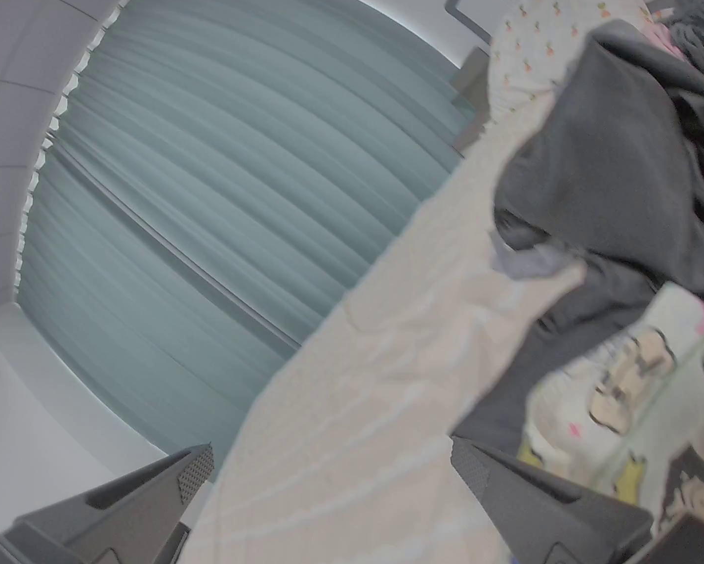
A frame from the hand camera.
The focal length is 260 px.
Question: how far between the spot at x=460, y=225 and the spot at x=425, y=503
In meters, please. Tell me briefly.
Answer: Straight-line distance, the spot at x=460, y=225 to the spot at x=425, y=503: 0.465 m.

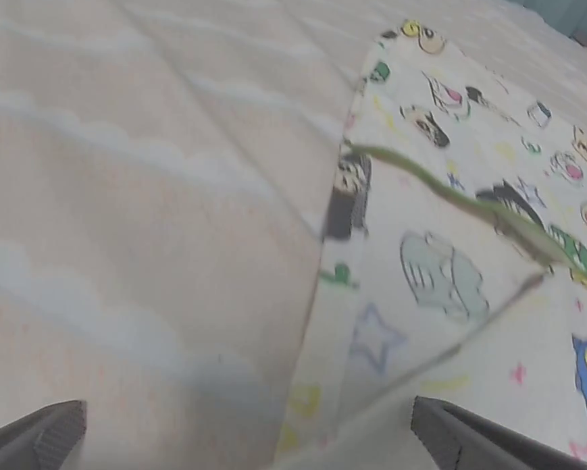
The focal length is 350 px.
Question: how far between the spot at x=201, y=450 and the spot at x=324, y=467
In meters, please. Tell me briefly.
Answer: Straight-line distance, the spot at x=201, y=450 to the spot at x=324, y=467: 0.035 m.

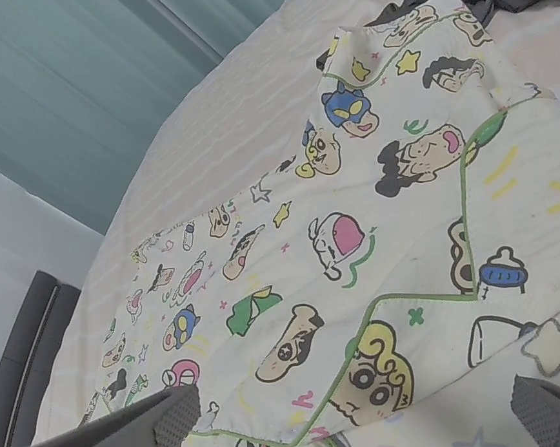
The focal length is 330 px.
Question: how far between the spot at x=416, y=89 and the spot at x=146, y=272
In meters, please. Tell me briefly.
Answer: Straight-line distance, the spot at x=416, y=89 to the spot at x=146, y=272: 0.419 m.

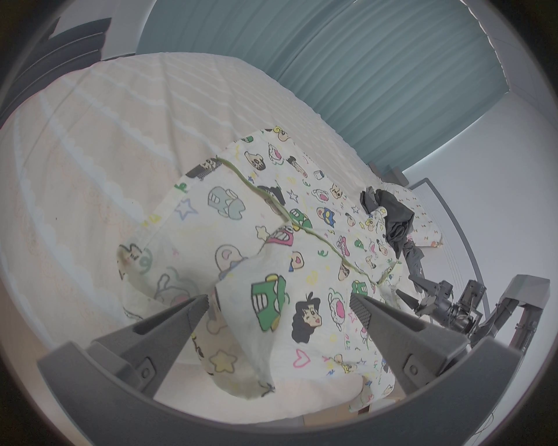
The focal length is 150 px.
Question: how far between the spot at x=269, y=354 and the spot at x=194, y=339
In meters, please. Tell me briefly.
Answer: Straight-line distance, the spot at x=269, y=354 to the spot at x=194, y=339: 0.066 m.

